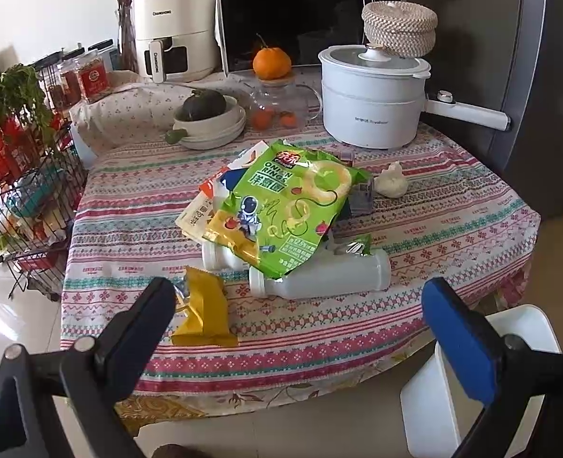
Input: distance from camera to the snack bag seen at (287,208)?
Output: About 0.337 m
Input: Guess how far the bottle seen at (325,279) is from the lens.
Output: About 0.319 m
Input: What's the range from the camera to the wrapper seen at (206,315)?
Output: About 0.283 m
Input: Is the table seen at (430,227) nearer to the camera than the spot at pixel (264,393), or the other way round?
Output: The spot at pixel (264,393)
Input: Tell me the distance between the camera and the spot at pixel (363,404).
Output: About 0.498 m
Input: Range to the spot at pixel (138,322)?
Output: About 0.086 m
Input: I want to know how far the spot at pixel (480,156) is from the camera.
Output: About 0.603 m
